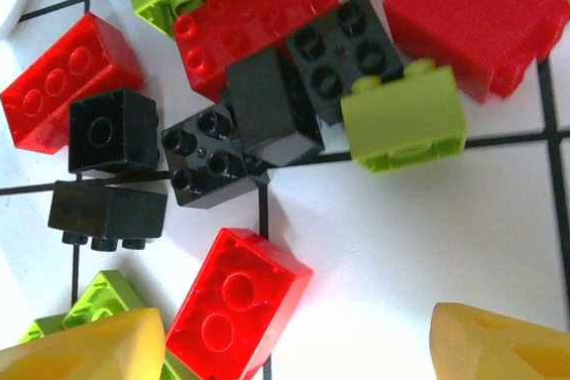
Tell me the gap between the fingertips and the small red plastic brick located at (92, 60). Answer: The gap is 144 mm.
How close are the fingertips to the lime green studded brick located at (404, 122), distance-wise? Answer: Something like 62 mm.
